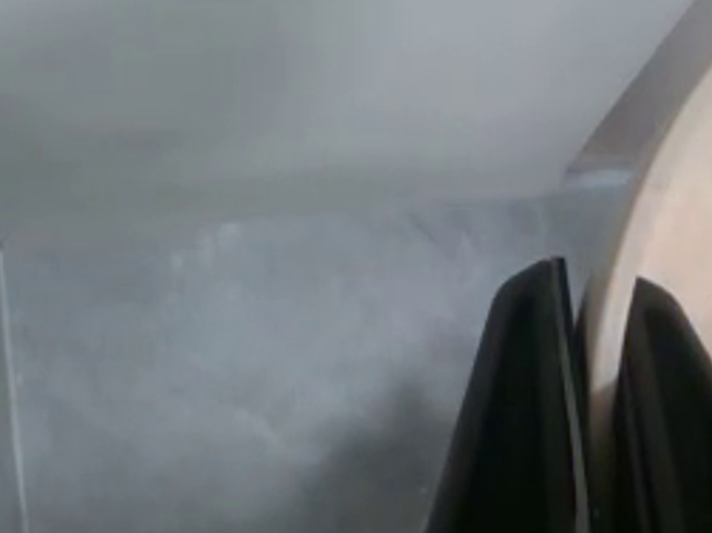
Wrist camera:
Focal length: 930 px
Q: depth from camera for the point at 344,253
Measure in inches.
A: 30.9 in from the camera.
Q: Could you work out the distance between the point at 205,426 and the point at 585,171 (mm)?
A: Around 385 mm, point to point.
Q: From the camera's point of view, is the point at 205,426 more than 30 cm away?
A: Yes.
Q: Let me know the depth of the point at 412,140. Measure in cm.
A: Roughly 56.8 cm.
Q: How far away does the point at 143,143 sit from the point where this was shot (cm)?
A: About 51.3 cm.
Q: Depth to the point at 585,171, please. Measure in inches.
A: Close to 31.5 in.
